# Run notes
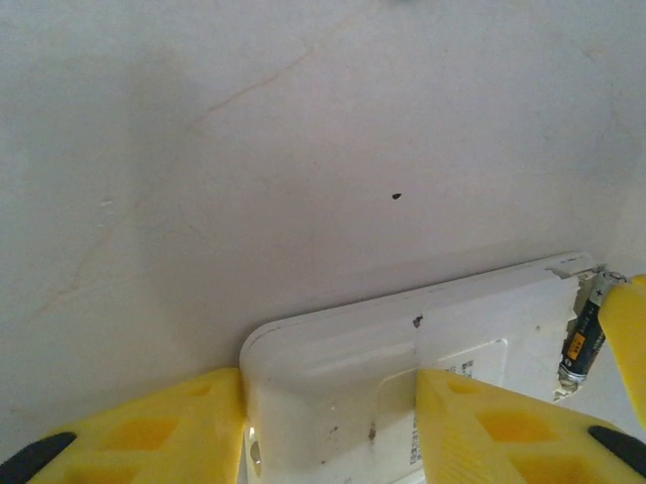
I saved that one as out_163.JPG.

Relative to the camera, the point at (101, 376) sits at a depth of 0.08 metres.
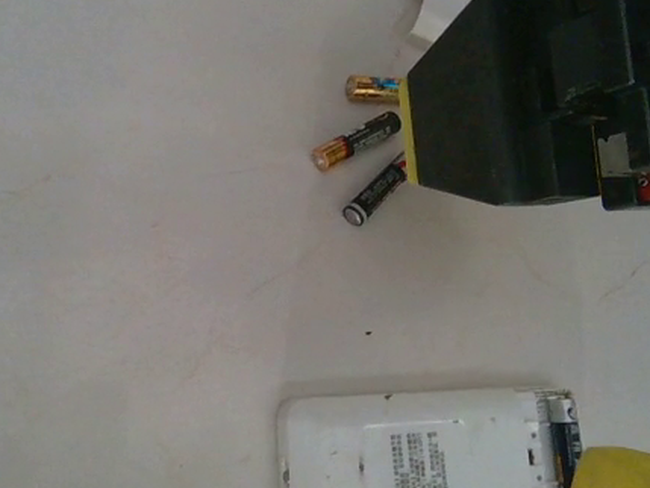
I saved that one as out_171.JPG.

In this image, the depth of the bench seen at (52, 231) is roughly 0.20 metres.
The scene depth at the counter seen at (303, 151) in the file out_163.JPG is 0.09 metres.
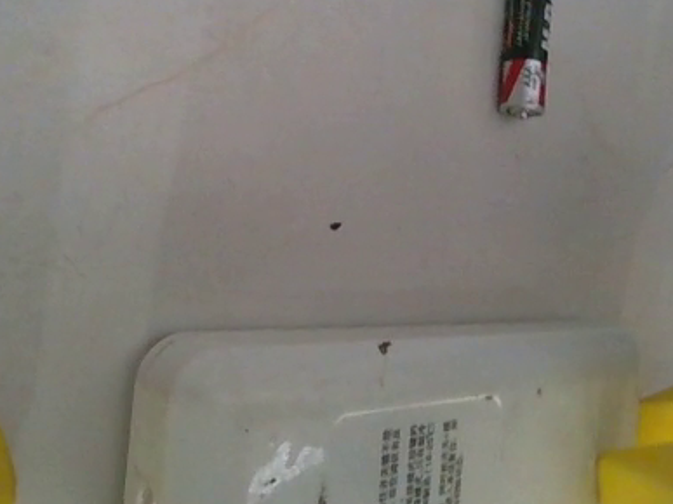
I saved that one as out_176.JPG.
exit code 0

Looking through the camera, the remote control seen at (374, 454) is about 0.12 metres away.
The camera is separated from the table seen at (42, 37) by 0.10 metres.
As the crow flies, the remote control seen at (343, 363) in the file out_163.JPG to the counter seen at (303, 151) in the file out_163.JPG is 0.05 metres.
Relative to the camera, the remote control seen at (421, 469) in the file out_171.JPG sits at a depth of 0.21 metres.
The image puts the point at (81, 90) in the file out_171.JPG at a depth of 0.22 metres.
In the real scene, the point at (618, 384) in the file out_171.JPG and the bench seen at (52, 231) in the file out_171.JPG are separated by 0.25 metres, point to point.
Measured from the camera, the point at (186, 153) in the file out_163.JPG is 0.08 metres away.
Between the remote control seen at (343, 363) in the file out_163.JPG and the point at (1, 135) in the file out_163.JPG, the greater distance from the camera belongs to the remote control seen at (343, 363) in the file out_163.JPG.
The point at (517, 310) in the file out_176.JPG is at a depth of 0.17 metres.
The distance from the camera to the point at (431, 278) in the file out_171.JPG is 0.26 metres.
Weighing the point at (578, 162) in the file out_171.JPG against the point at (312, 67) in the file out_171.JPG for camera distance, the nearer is the point at (578, 162) in the file out_171.JPG.
